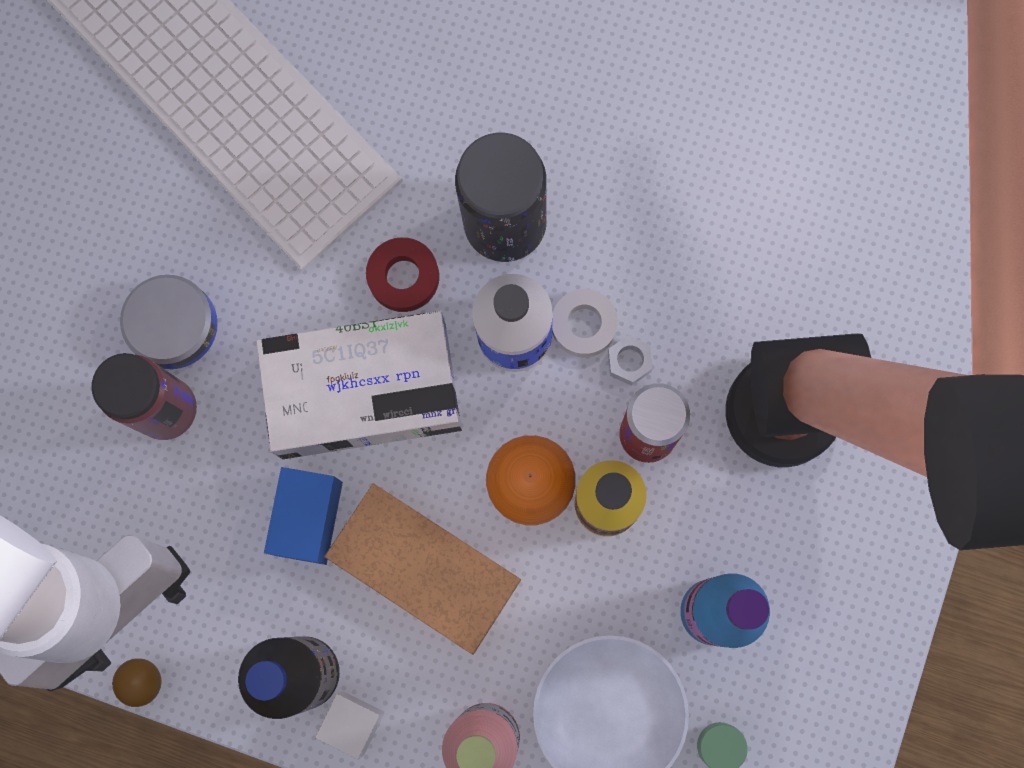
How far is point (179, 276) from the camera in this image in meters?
1.32

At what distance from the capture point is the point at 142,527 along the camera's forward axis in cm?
131.2

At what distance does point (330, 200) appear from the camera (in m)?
1.35

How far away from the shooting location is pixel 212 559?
1.30 metres

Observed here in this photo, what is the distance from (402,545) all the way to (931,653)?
1.05m

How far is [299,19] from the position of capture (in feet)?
4.57

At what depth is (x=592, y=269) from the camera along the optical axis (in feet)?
4.40

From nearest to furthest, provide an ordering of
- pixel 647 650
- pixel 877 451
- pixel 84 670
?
1. pixel 877 451
2. pixel 84 670
3. pixel 647 650

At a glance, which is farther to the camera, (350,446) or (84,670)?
(350,446)

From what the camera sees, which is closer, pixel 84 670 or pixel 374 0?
pixel 84 670

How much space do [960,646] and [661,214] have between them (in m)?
0.99

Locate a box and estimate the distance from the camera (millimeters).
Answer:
(358,385), 1266 millimeters

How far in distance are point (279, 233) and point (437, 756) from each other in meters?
0.51

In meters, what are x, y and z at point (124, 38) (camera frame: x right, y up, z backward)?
(-0.376, 0.336, -1.375)

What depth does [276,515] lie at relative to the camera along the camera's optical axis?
1.25m

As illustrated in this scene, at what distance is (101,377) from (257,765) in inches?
38.79

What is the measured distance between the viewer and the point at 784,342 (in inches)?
45.32

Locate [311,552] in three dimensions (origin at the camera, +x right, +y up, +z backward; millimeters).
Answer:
(-177, -149, -1249)
